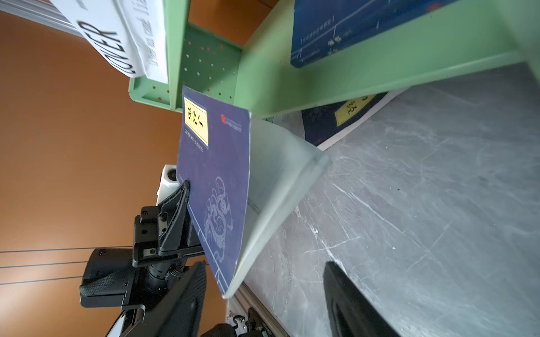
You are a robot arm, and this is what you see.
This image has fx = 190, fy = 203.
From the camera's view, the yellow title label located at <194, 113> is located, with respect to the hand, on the left.
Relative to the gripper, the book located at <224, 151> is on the left.
